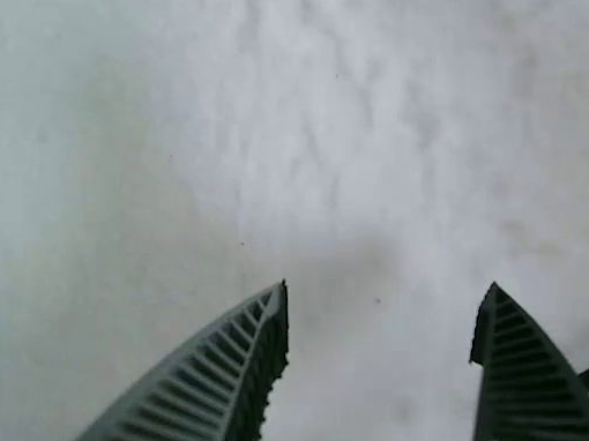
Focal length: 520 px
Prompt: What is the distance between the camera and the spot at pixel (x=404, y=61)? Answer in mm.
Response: I'd say 152 mm.

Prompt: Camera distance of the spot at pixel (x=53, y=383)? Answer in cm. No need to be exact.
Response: Looks like 17 cm.

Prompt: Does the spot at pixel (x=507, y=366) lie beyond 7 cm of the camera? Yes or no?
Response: Yes.

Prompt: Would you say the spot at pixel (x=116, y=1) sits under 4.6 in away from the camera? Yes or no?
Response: No.

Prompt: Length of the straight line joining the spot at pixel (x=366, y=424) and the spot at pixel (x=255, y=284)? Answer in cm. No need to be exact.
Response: They're about 5 cm apart.

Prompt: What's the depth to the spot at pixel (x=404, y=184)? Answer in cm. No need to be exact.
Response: About 15 cm.

